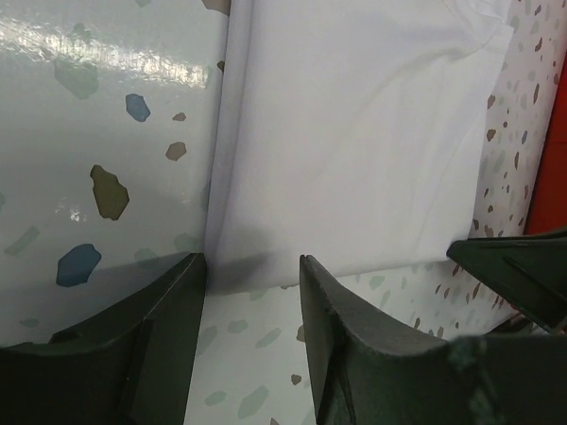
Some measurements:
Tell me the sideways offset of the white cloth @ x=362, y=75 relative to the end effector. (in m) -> right: 0.053 meters
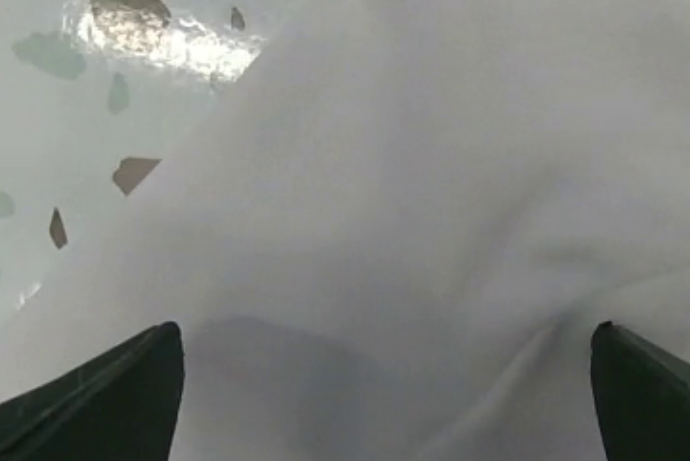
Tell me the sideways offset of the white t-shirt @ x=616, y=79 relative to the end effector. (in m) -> right: 0.047 meters
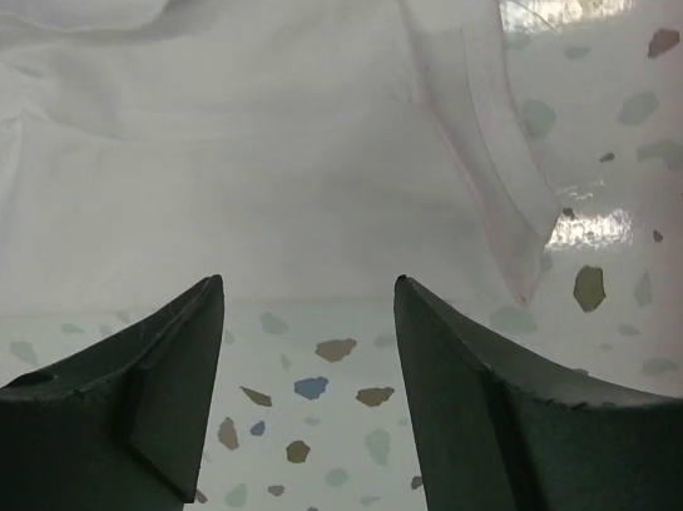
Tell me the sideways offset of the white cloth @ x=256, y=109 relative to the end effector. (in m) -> left: 0.023 meters
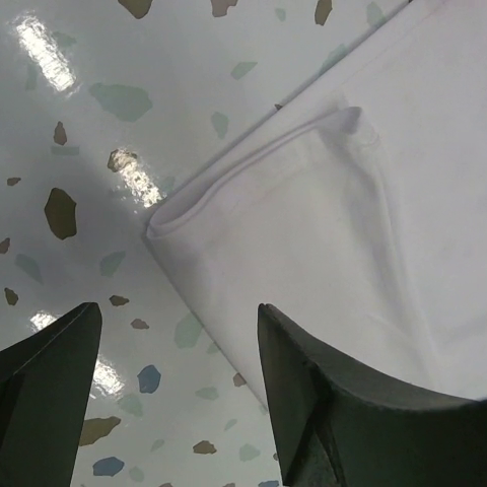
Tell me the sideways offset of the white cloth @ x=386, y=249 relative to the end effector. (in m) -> right: 0.119 meters
